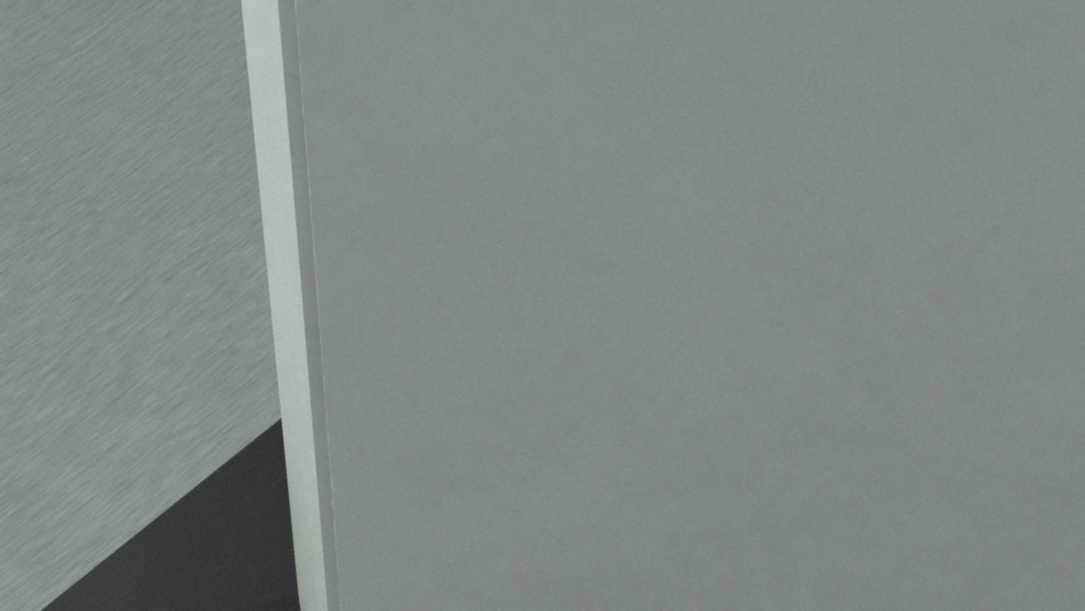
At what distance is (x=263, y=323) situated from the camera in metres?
2.629

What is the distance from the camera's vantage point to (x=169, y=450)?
2544mm

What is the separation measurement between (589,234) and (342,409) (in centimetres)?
9.7

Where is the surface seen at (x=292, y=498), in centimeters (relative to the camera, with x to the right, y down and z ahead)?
(-10.9, 8.4, 128.0)

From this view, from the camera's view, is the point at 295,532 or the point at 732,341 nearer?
the point at 732,341

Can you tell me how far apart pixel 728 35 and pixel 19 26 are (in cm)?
217.8

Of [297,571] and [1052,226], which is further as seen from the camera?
[297,571]

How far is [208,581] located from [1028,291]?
0.662 m

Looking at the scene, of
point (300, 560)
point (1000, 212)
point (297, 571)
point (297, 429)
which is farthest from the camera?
point (297, 571)

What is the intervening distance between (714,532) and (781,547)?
0.027 m

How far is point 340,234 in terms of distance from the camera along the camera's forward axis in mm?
781

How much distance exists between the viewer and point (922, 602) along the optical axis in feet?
3.249

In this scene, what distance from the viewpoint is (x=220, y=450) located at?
2.545 meters

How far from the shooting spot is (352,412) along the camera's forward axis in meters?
0.847

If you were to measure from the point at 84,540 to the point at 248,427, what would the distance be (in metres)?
0.176

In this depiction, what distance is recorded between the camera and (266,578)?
142.8 cm

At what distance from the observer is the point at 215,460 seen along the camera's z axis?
2539 millimetres

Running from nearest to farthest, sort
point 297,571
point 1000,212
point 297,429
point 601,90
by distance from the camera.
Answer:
point 601,90 → point 1000,212 → point 297,429 → point 297,571

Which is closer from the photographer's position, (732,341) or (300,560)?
(732,341)

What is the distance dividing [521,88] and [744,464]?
0.659ft

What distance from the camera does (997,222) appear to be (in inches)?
32.52

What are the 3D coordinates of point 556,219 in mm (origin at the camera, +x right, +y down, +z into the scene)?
(4, -23, 791)

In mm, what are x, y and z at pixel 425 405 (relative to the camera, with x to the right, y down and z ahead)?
(-34, 29, 851)
